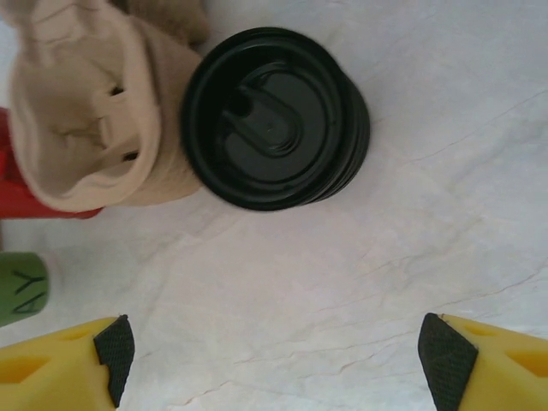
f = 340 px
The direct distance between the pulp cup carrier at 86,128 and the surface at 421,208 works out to 223 mm.
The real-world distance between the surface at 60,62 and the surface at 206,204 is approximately 133 mm.
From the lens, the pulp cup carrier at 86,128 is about 226 mm away.
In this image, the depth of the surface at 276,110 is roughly 184 mm.
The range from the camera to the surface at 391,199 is 209 mm.
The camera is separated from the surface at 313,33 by 233 mm.
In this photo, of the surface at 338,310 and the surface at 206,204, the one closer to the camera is the surface at 338,310.
